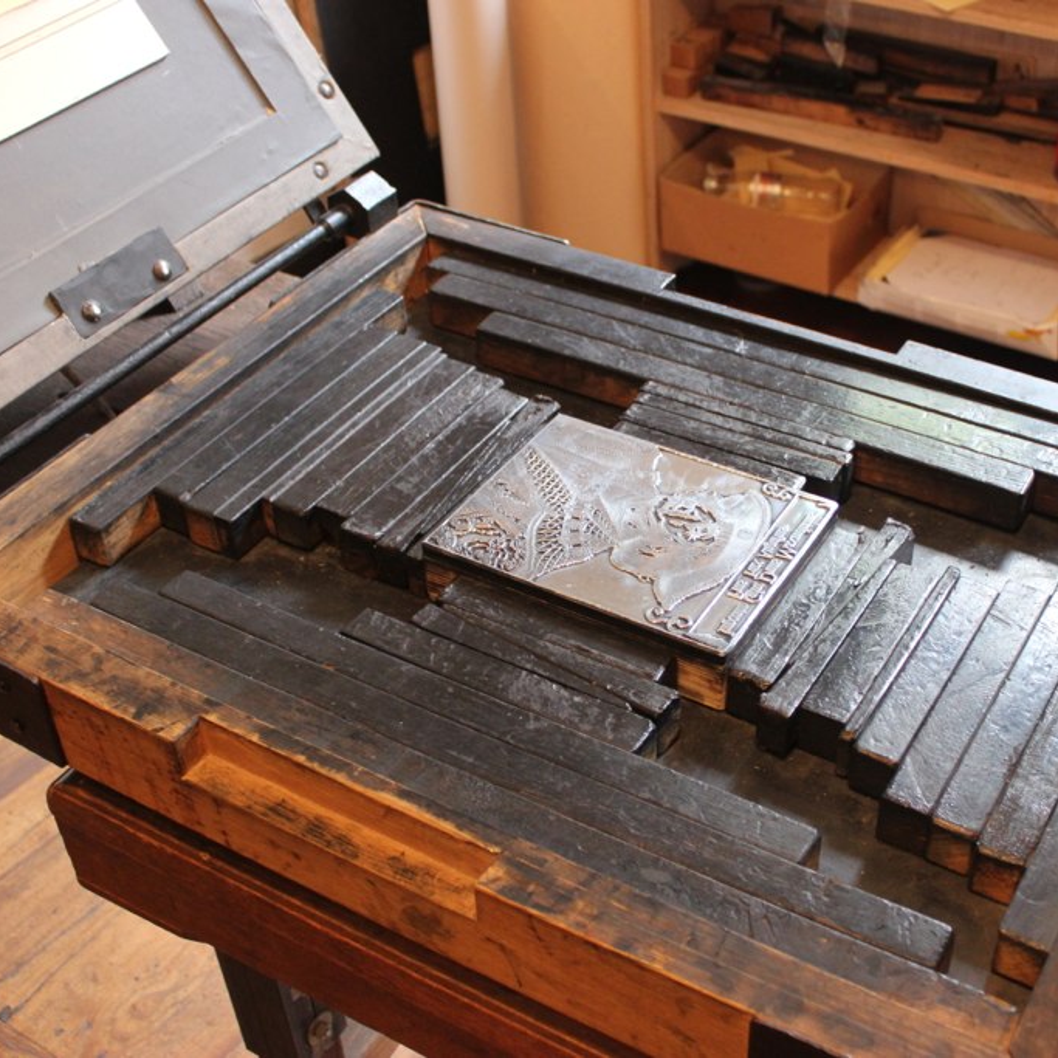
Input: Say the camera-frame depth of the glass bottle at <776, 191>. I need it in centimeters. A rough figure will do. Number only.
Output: 287
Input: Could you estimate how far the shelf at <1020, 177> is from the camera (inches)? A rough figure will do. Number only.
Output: 105
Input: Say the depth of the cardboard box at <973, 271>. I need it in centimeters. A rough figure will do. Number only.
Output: 279
